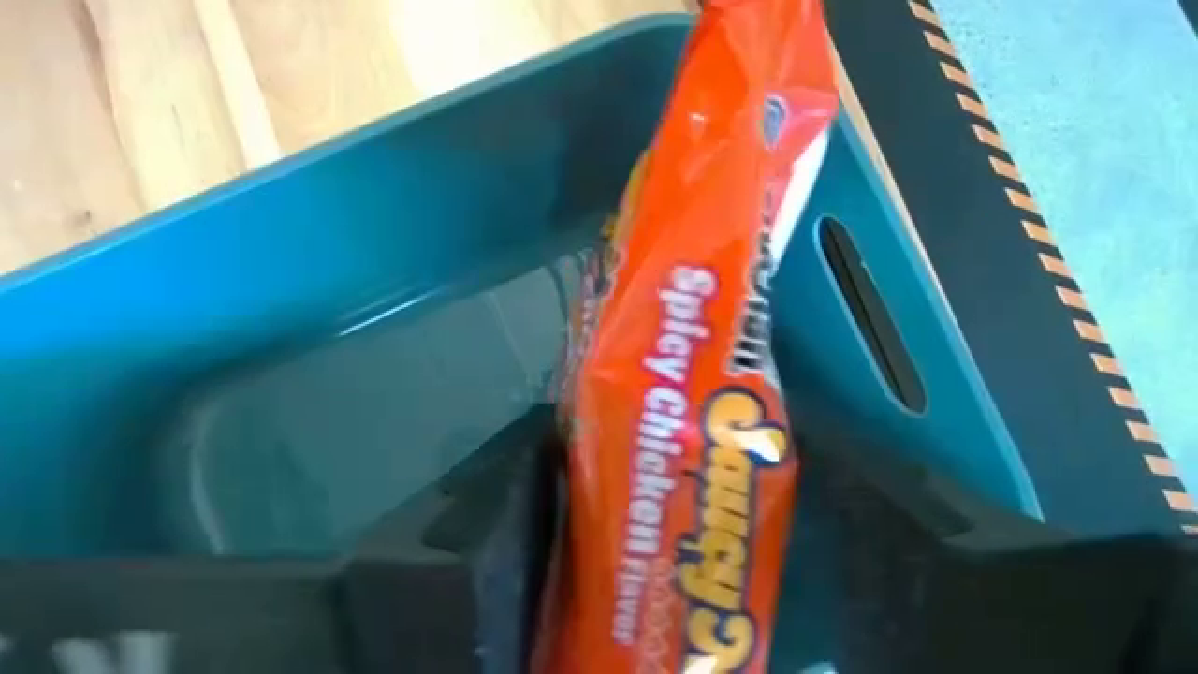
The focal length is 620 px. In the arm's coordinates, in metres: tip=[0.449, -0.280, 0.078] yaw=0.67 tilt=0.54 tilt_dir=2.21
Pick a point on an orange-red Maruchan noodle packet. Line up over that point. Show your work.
Orange-red Maruchan noodle packet: at (701, 321)
Going straight down, the gripper lands at: (659, 440)
Offset right in the picture ≈ 0.002 m
Offset up in the picture ≈ 0.015 m
Picture right, in the arm's axes = (cos(yaw), sin(yaw)) = (cos(0.67), sin(0.67)) = (0.784, 0.621)
Picture up, in the arm's axes = (-sin(yaw), cos(yaw)) = (-0.621, 0.784)
Move = offset right × picture right + offset up × picture up = 0.002 × (0.784, 0.621) + 0.015 × (-0.621, 0.784) = (-0.008, 0.013) m
Goal = tip + move = (0.449, -0.280) + (-0.008, 0.013) = (0.441, -0.267) m
Distance to move = √((-0.008)² + 0.013²) = 0.015 m
Lined up before moving (within 0.02 m)? 0.015 < 0.02, so yes
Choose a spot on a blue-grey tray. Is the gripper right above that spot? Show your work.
Blue-grey tray: at (283, 321)
Going straight down, the gripper lands at: (659, 440)
Offset right in the picture ≈ -0.095 m
Offset up in the picture ≈ 0.032 m
Picture right, in the arm's axes = (cos(yaw), sin(yaw)) = (cos(0.67), sin(0.67)) = (0.784, 0.621)
Picture up, in the arm's axes = (-sin(yaw), cos(yaw)) = (-0.621, 0.784)
Move = offset right × picture right + offset up × picture up = -0.095 × (0.784, 0.621) + 0.032 × (-0.621, 0.784) = (-0.094, -0.034) m
Goal = tip + move = (0.449, -0.280) + (-0.094, -0.034) = (0.355, -0.314) m
Distance to move = √((-0.094)² + (-0.034)²) = 0.100 m
Lined up (within 0.02 m)? 0.100 ≥ 0.02, so no
